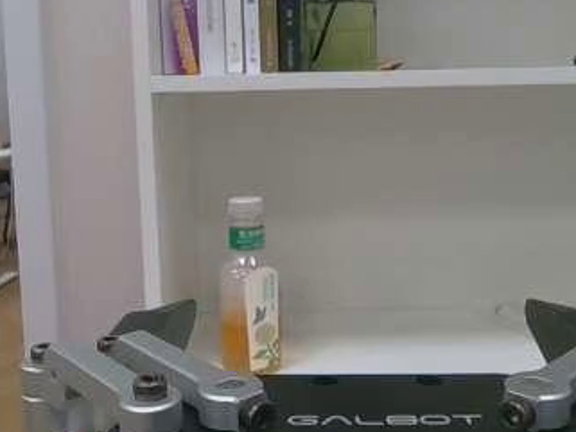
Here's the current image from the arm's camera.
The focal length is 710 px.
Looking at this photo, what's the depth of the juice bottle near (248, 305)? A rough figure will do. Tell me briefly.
Maybe 81 cm.
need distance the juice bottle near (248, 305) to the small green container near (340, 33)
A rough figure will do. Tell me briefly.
Estimated: 35 cm.
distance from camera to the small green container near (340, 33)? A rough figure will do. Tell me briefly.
86 cm, roughly.
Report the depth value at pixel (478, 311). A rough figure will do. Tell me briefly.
Looks like 103 cm.
